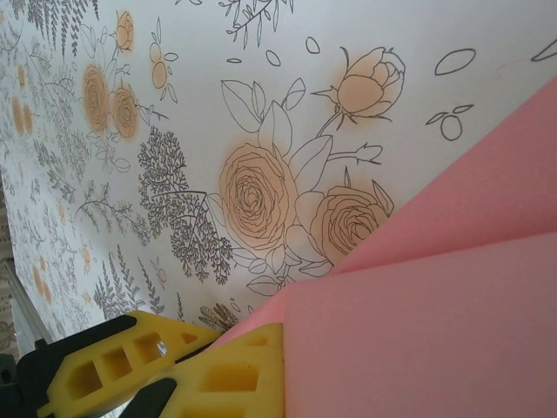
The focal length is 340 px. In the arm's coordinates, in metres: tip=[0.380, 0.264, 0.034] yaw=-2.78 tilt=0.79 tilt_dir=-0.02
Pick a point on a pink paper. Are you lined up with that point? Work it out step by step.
Pink paper: pixel (447, 334)
Spot straight below the gripper: (330, 310)
Offset right in the image ~ 0.044 m
Offset up in the image ~ 0.023 m (measured parallel to the ground, though from here the point appears below the landing spot)
Image right, in the arm's axes = (cos(yaw), sin(yaw)) = (cos(-2.78), sin(-2.78)) = (-0.935, -0.354)
Image up, in the arm's axes = (-sin(yaw), cos(yaw)) = (0.354, -0.935)
Move = offset right * image right + offset up * image up = 0.044 * (-0.935, -0.354) + 0.023 * (0.354, -0.935) = (-0.033, -0.037) m
New position = tip + move = (0.380, 0.264) + (-0.033, -0.037) = (0.347, 0.227) m
Distance to move = sqrt((-0.033)**2 + (-0.037)**2) = 0.050 m
Lined up (within 0.02 m)? 0.050 >= 0.02, so no
